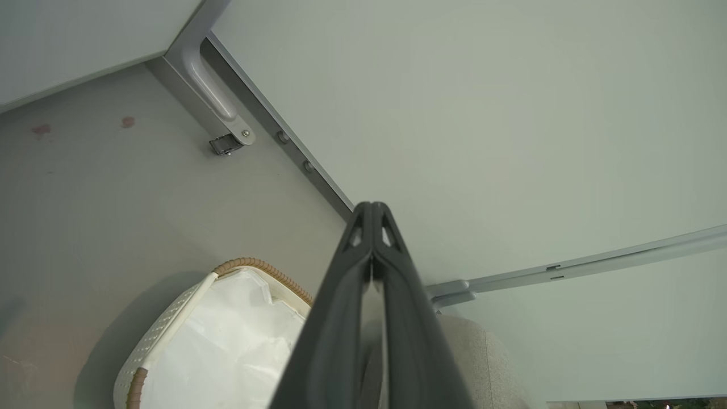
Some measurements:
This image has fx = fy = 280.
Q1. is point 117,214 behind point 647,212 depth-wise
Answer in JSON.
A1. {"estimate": false}

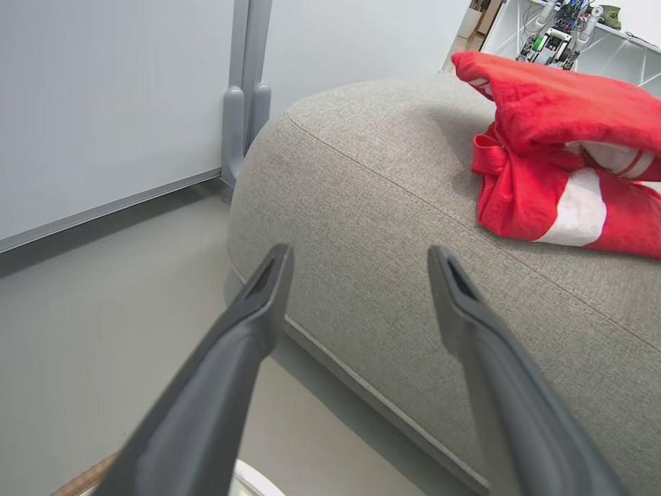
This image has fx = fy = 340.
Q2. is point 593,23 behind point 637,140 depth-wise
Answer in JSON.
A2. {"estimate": true}

